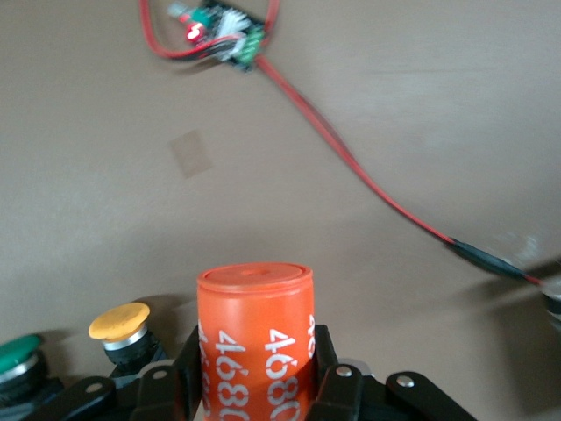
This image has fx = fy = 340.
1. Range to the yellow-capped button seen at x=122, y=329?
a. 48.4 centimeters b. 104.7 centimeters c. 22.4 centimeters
c
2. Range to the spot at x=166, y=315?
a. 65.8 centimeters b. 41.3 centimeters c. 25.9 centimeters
c
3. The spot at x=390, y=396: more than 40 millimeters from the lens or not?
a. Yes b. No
a
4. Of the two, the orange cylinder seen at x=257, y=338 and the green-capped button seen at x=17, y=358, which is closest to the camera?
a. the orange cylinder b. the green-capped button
a
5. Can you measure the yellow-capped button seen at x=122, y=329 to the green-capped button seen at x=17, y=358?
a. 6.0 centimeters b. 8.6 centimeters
b
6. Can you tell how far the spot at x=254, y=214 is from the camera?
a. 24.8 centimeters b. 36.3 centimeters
a
